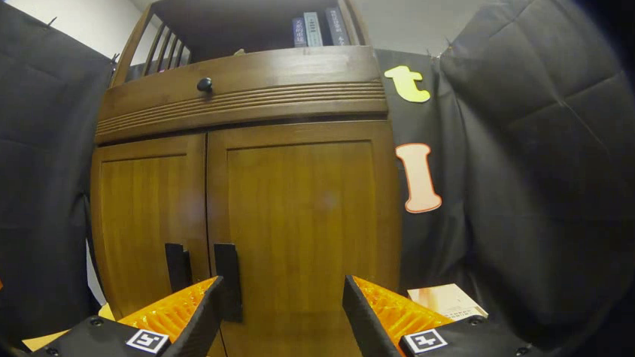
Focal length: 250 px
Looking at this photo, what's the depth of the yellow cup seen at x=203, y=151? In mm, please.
I can't answer that: there isn't a yellow cup in the photo.
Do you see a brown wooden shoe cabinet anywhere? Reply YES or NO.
YES
